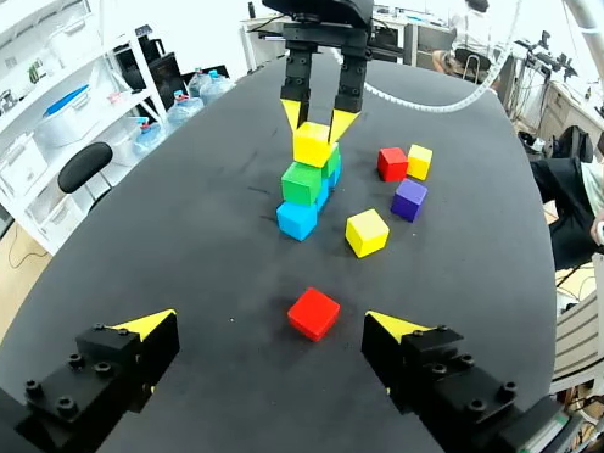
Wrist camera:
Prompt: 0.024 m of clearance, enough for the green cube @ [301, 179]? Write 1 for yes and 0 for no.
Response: 0

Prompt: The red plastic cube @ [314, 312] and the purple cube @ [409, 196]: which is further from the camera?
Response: The purple cube.

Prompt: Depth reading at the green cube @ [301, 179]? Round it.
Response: 0.24 m.

